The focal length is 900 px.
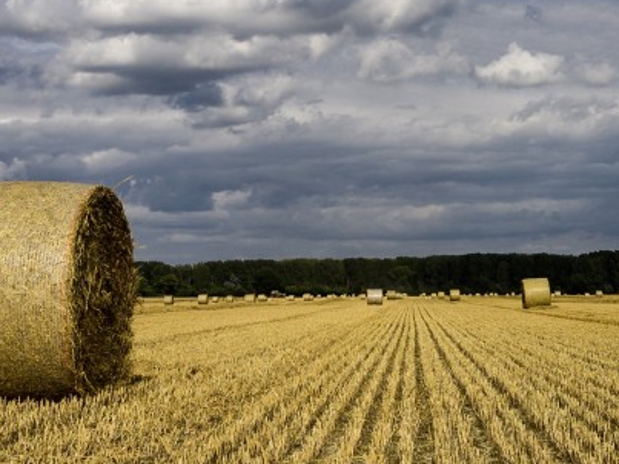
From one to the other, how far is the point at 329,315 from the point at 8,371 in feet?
104

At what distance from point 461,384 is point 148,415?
518 centimetres

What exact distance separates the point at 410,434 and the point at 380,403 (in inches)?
94.2

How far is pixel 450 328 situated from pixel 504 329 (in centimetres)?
341

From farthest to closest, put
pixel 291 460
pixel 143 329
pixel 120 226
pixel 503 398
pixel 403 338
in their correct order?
pixel 143 329 → pixel 403 338 → pixel 120 226 → pixel 503 398 → pixel 291 460

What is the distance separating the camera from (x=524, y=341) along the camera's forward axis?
21.4 m

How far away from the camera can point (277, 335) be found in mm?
24237

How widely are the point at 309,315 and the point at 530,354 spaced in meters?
25.1

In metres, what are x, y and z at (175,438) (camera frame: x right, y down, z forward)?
(-1.31, 2.03, 9.18)

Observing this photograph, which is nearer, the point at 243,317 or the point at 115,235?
the point at 115,235

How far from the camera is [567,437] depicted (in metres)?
8.88

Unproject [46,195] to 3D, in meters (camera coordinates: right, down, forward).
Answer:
(-3.51, -0.49, 12.41)

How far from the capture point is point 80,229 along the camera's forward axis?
12102 mm

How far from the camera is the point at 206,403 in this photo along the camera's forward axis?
1135cm

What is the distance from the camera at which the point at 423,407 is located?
11593 mm

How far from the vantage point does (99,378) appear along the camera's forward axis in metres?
12.7

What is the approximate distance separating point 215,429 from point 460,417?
9.18 ft

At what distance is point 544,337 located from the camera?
75.6 ft

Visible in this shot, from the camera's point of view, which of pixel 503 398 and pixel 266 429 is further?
pixel 503 398

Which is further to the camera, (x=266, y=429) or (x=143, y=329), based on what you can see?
(x=143, y=329)

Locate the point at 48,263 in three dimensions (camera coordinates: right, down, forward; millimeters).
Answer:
(-3254, 385, 11612)

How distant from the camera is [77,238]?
1201cm

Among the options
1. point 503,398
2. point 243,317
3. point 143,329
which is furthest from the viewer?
point 243,317
